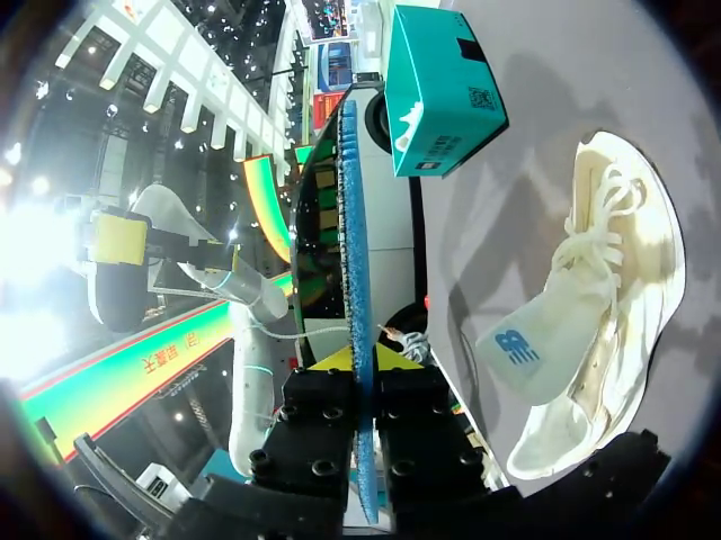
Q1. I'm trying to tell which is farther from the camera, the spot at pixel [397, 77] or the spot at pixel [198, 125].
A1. The spot at pixel [198, 125]

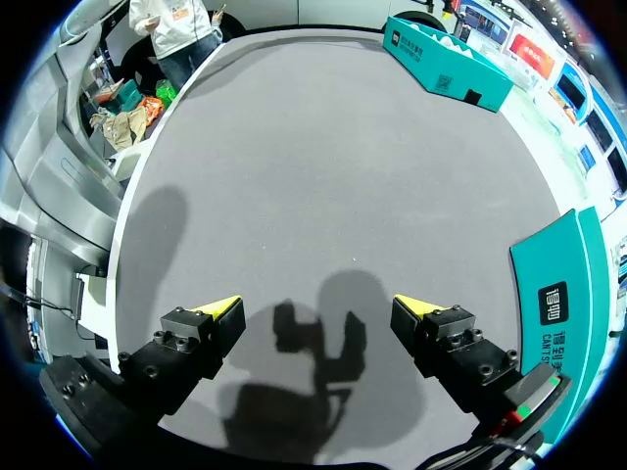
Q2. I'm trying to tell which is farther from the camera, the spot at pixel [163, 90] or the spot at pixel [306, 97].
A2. The spot at pixel [163, 90]

